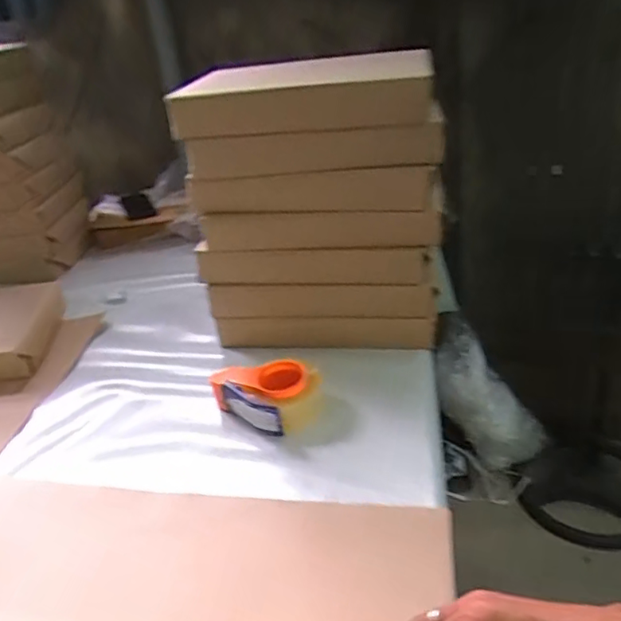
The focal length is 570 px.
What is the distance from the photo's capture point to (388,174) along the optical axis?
0.867m

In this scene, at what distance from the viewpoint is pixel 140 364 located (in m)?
1.046

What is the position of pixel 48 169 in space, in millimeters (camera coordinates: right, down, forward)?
(-606, -327, 1328)

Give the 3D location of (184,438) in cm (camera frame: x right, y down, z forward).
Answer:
(-19.2, 19.4, 87.0)

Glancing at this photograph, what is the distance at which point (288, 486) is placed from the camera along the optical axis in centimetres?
75.3

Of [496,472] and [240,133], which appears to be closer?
[240,133]

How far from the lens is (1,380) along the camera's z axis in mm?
1038

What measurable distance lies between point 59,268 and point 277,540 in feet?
3.417

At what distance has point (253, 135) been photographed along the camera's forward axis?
0.879 metres

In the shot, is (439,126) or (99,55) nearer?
(439,126)

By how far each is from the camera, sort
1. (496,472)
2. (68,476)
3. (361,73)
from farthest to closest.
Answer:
(496,472)
(361,73)
(68,476)

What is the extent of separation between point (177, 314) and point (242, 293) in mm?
324

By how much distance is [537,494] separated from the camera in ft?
6.013

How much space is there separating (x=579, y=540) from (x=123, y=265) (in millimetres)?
1461

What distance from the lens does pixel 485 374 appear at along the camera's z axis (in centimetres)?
177.2

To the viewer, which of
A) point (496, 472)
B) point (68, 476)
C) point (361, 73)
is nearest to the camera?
point (68, 476)

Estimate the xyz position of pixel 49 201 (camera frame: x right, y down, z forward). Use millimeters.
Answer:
(-617, -259, 1357)

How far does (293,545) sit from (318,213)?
1.678 ft

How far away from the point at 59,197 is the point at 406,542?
114.8cm

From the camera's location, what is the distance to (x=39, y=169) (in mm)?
1318

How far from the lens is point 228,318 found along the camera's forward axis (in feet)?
3.446

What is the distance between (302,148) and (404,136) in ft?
0.518

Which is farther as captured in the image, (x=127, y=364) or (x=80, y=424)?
(x=127, y=364)
